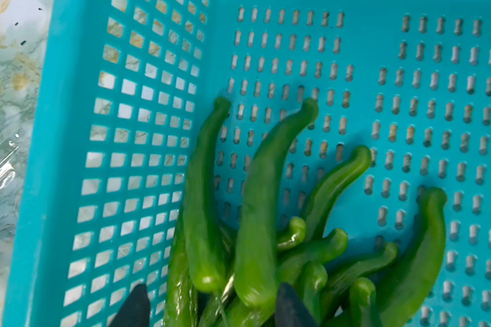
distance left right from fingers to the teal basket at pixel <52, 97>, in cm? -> 5.7cm to the left
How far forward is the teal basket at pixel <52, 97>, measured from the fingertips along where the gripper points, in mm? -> 44mm
